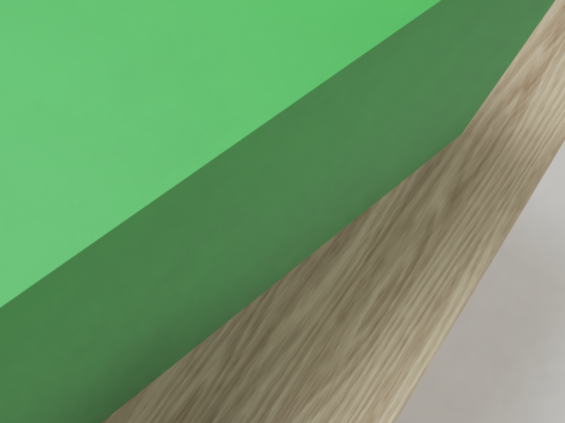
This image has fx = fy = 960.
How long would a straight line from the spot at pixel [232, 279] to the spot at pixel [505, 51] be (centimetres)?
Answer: 19.8 centimeters.
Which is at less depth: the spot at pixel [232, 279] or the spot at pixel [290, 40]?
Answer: The spot at pixel [290, 40].
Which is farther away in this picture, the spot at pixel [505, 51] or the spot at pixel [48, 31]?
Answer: The spot at pixel [505, 51].
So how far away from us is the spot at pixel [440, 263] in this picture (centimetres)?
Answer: 59.2 centimeters.
